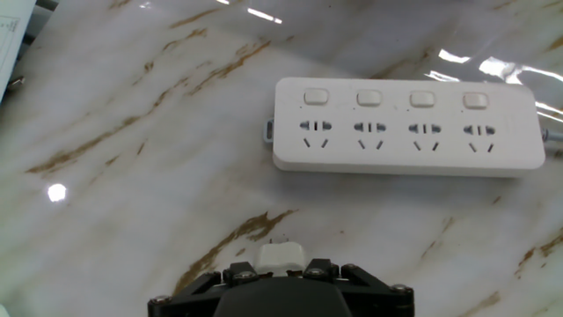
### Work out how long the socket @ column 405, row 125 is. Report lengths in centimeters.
Approximately 21 cm.

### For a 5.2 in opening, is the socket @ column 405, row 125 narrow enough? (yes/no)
Yes.

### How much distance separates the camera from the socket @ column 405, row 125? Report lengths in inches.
Approximately 12 in.

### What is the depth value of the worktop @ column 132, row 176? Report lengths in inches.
Approximately 13 in.

